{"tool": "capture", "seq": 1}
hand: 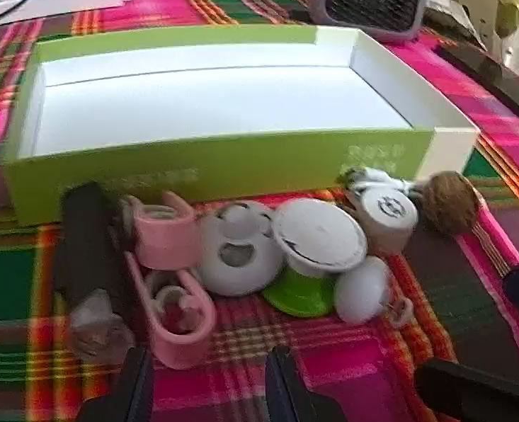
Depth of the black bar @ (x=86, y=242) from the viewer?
140 mm.
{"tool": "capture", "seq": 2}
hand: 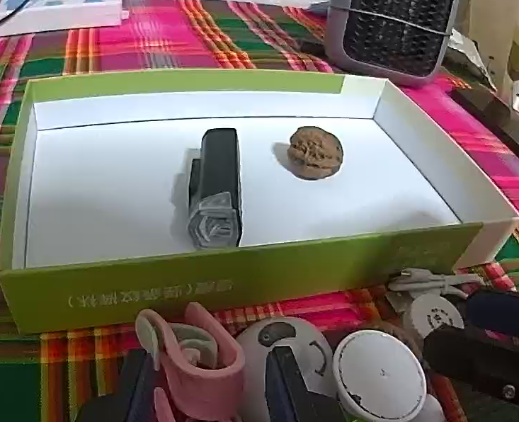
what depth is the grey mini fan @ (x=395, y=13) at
355 mm.
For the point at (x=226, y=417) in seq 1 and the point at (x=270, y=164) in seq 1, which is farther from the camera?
The point at (x=270, y=164) in seq 1.
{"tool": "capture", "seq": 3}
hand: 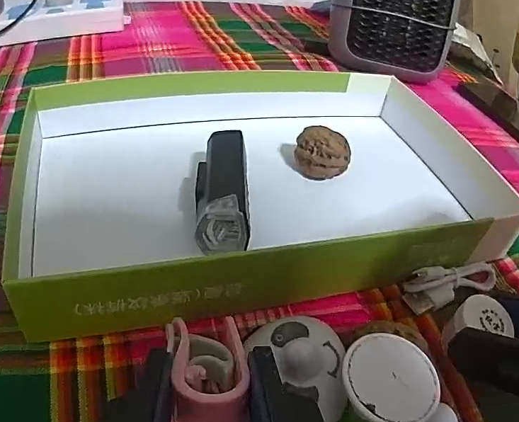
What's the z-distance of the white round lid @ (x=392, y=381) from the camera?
121 mm.
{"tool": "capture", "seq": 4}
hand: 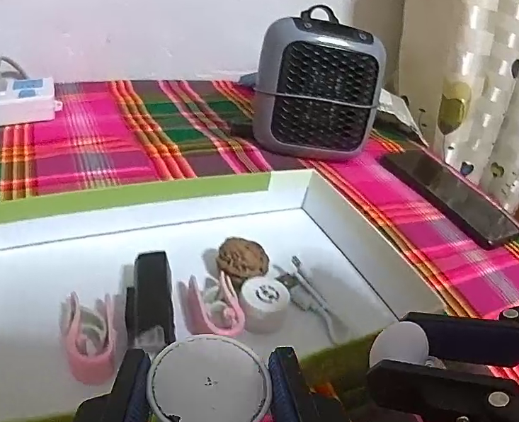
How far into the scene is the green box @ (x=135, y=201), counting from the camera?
269 mm.
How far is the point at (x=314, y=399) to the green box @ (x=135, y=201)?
205 mm.
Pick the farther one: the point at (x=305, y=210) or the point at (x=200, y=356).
The point at (x=305, y=210).
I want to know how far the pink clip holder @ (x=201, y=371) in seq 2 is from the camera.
116 mm.
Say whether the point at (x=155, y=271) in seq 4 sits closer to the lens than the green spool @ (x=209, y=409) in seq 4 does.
Nope.
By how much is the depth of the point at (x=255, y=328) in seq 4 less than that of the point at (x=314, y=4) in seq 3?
341 mm.
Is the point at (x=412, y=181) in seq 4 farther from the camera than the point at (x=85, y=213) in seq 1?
Yep.
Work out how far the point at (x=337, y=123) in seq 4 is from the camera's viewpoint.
404 mm.
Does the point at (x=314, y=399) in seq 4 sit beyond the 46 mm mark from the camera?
Yep.
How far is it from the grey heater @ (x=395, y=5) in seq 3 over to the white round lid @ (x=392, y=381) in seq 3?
339 mm.
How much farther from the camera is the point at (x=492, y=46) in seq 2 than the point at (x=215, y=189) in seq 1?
325 mm.
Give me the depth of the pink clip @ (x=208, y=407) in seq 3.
102 mm.
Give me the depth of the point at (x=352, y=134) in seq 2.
297 mm.
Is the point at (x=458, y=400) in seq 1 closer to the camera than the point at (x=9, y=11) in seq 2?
Yep.
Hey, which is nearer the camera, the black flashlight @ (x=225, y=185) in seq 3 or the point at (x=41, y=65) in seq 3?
The black flashlight @ (x=225, y=185) in seq 3.
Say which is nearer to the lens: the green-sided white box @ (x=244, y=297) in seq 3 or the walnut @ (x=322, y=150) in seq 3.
The green-sided white box.
